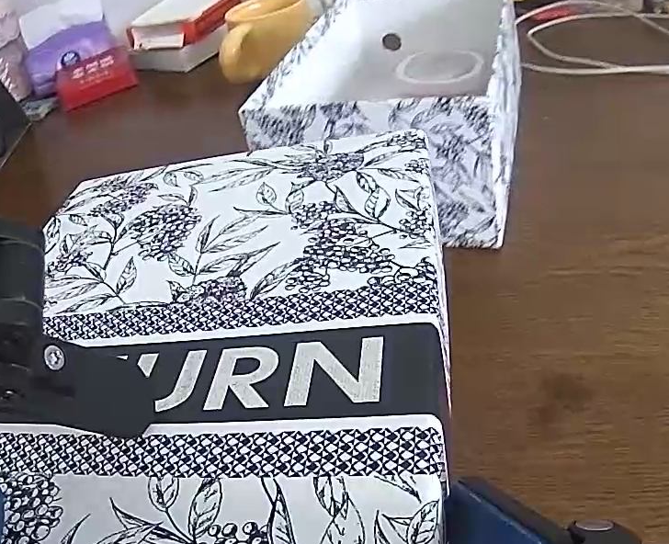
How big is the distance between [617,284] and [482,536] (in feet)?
0.947

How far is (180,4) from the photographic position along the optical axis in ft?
2.718

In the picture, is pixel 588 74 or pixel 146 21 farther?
pixel 146 21

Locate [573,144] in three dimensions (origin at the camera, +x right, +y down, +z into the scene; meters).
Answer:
(0.177, -0.093, 0.476)

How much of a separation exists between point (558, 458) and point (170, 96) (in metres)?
0.575

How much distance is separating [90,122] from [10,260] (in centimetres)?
67.7

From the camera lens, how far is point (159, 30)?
0.765 m

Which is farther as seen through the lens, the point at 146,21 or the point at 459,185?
the point at 146,21

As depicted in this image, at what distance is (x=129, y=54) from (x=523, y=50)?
0.473 meters

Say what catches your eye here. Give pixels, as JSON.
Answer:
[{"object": "matching open box", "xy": [504, 77]}]

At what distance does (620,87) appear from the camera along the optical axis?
1.722 ft

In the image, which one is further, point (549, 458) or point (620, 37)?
point (620, 37)

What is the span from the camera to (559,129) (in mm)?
493

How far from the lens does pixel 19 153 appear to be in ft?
2.320

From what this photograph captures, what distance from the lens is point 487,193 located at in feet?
1.275

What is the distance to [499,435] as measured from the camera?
0.308 metres

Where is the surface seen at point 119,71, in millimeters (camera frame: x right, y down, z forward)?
(-250, -244, 769)

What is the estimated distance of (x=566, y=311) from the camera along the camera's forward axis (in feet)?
1.170
